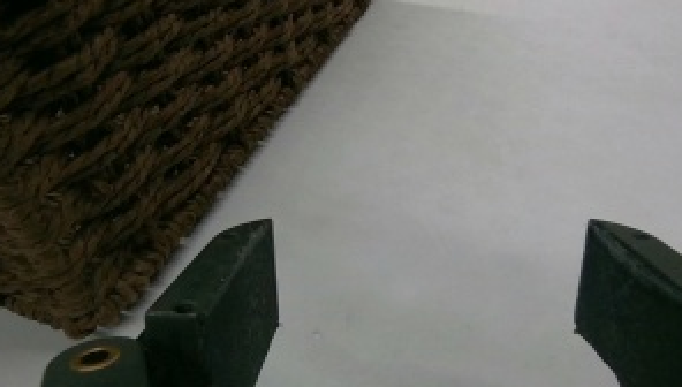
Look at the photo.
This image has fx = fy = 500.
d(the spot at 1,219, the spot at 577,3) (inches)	13
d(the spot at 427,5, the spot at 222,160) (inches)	8
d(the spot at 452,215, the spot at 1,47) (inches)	5
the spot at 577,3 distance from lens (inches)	12
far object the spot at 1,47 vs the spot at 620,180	spot at 620,180
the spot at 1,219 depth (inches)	5
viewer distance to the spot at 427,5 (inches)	12
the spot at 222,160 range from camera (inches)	7
